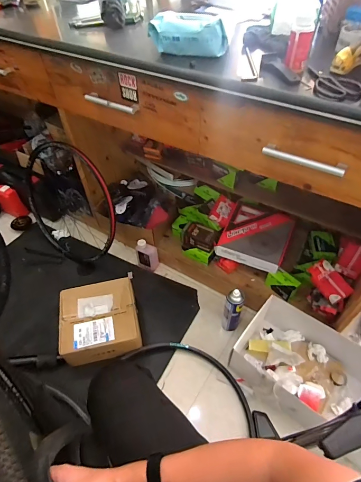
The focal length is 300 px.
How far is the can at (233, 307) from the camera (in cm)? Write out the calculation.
Edges: (237, 289), (228, 331)
Physical size: about 16.1 cm
Apparent size = sqrt((237 - 228)^2 + (331 - 289)^2) = 43 px
Depth = focal length * physical size / apparent size = 300 * 16.1 / 43 = 112.3 cm
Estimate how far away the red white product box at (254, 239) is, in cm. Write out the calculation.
Edges: (222, 231), (285, 253)
Physical size: about 26.0 cm
Apparent size = sqrt((285 - 222)^2 + (253 - 231)^2) = 67 px
Depth = focal length * physical size / apparent size = 300 * 26.0 / 67 = 116.4 cm
